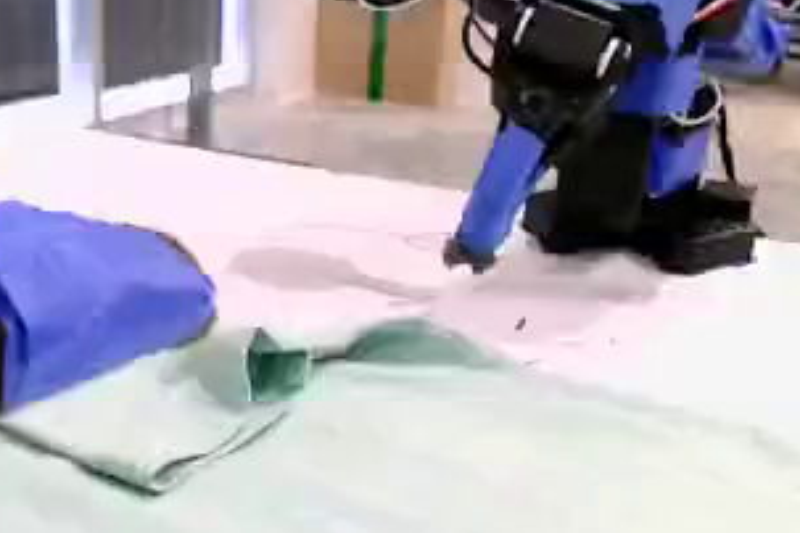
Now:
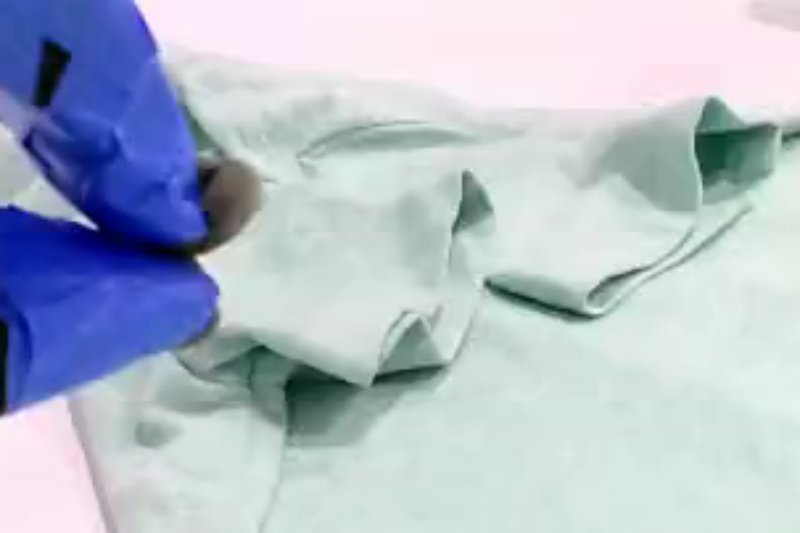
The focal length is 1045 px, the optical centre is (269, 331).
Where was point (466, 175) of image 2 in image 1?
hidden
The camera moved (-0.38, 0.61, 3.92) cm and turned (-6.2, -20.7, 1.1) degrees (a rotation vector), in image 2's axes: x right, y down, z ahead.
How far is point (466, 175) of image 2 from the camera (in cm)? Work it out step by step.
In image 1: hidden, so can't triangulate
Estimated depth ≈ 16.0 cm
